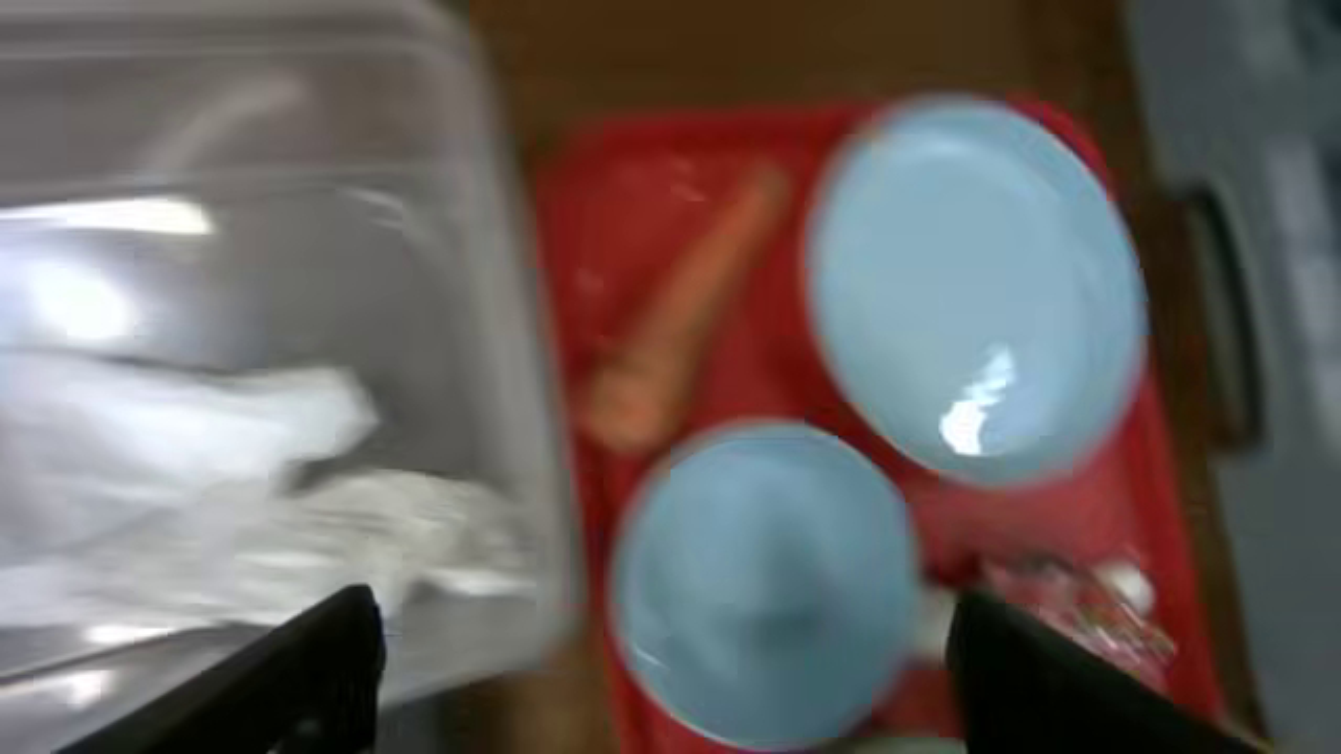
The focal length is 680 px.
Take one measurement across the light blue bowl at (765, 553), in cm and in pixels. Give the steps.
Physical span ≈ 12.1 cm
Edge pixels: (620, 536), (913, 633)
Span in pixels = √((913 - 620)² + (633 - 536)²) = 309 px
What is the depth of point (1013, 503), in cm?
33.5
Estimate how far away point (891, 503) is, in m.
0.274
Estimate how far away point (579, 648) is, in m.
0.279
